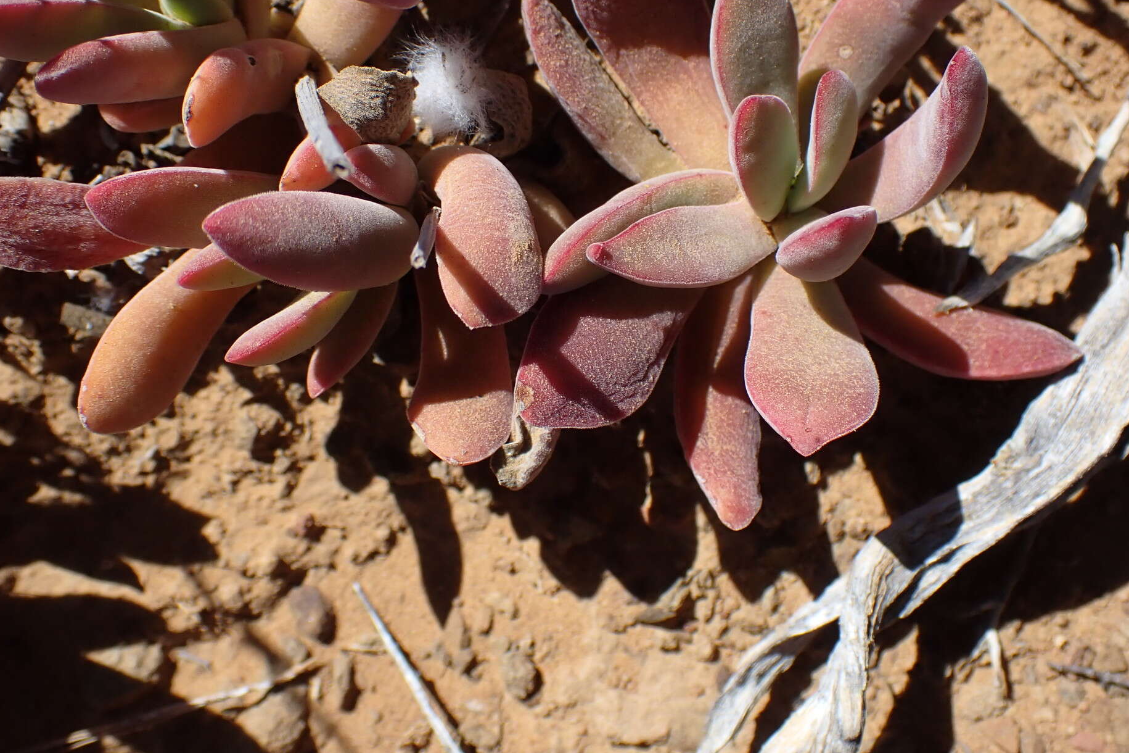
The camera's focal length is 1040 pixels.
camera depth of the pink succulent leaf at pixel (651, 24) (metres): 0.121
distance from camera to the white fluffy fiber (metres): 0.122
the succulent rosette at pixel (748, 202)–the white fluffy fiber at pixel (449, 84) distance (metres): 0.037
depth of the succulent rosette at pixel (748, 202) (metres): 0.117
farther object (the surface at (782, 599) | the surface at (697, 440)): surface at (782, 599)
